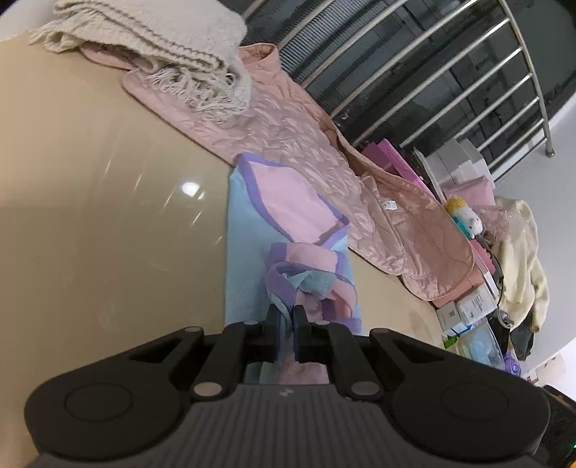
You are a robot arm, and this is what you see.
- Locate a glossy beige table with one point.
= (108, 216)
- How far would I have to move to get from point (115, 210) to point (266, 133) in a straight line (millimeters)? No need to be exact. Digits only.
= 304
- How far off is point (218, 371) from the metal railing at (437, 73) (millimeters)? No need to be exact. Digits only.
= 950
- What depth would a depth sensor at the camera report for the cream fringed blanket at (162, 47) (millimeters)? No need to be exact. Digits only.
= 230
